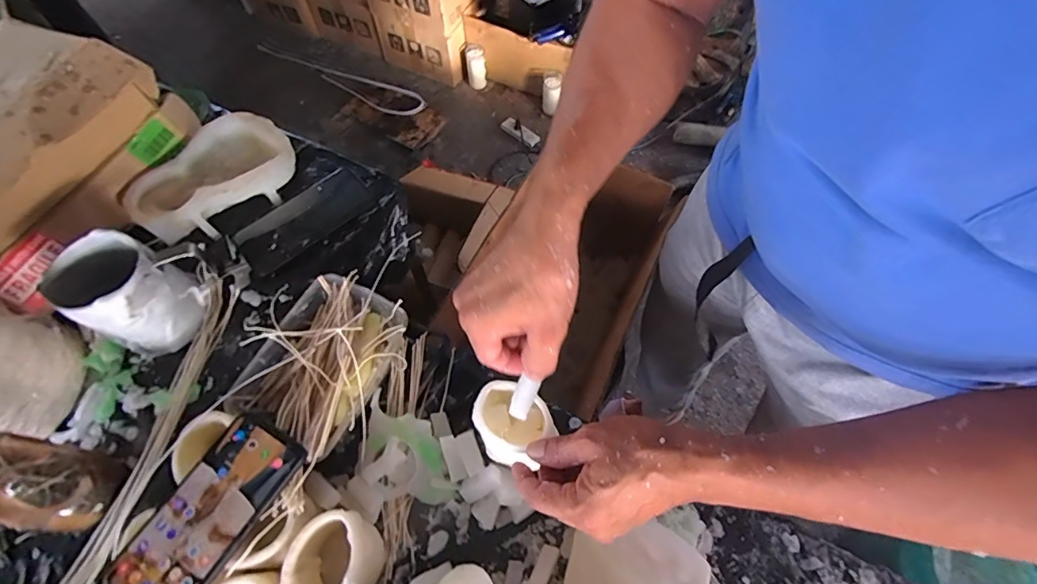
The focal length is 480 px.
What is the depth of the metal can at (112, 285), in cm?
47.3
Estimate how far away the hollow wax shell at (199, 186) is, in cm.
58.1
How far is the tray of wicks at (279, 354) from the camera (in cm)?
48.2
